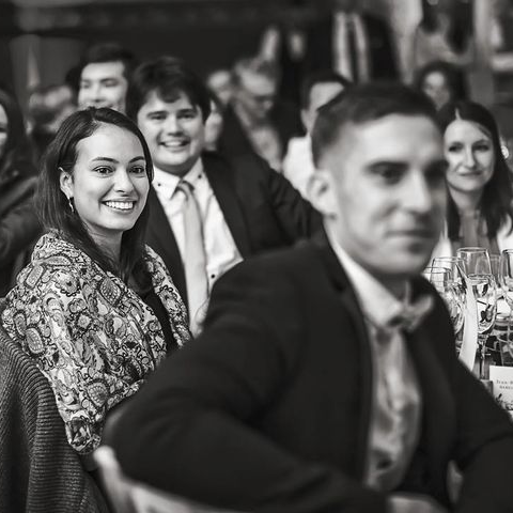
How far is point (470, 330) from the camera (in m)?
2.06
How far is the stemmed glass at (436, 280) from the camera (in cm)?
217.9
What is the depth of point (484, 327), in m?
2.23
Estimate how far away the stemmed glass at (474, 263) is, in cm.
241.8
